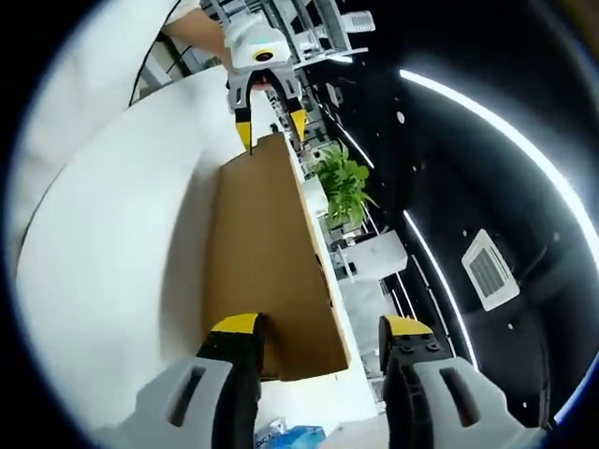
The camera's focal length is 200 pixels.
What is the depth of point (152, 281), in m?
0.102
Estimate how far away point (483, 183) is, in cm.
173.4
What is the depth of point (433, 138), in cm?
237.5
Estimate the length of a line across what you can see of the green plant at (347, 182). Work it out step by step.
Actual span ≈ 18.9 cm
Endpoints: (323, 189), (366, 178)
Apparent span = sqrt((366 - 323)^2 + (189 - 178)^2) = 44 px
